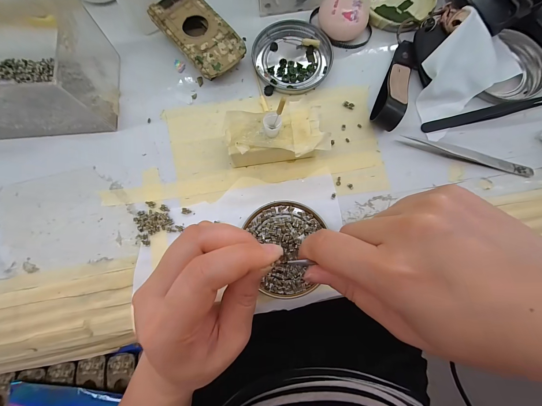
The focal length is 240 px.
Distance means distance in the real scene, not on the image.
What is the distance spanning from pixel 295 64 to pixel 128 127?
0.586ft

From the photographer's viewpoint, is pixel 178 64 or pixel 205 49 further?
pixel 178 64

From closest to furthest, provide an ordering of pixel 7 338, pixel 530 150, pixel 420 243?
pixel 420 243 → pixel 7 338 → pixel 530 150

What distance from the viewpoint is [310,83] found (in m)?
0.246

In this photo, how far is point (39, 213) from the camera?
221 millimetres

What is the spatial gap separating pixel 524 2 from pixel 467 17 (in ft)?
0.194

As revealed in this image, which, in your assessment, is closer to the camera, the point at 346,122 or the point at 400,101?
the point at 400,101

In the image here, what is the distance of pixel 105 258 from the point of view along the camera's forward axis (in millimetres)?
215

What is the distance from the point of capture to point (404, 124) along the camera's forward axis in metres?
0.238

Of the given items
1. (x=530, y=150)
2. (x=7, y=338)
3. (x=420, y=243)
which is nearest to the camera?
(x=420, y=243)

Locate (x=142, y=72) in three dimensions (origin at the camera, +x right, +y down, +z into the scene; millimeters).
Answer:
(-132, -134, 249)

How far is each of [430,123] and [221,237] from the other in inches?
9.11

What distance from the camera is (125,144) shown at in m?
0.235

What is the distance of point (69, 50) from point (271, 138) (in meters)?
0.163

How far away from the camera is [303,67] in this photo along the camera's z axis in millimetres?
249

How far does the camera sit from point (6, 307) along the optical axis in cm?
20.0

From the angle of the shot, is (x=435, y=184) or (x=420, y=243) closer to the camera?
(x=420, y=243)

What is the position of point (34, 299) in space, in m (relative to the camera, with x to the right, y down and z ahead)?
(-0.196, 0.080, 0.201)

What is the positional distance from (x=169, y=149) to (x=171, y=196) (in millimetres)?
47

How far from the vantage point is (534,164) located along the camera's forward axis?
0.230 m

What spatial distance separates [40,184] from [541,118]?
0.483 m

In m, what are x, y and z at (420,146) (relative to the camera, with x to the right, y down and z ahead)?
(0.143, -0.055, 0.232)

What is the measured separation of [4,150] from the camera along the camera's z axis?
9.15 inches
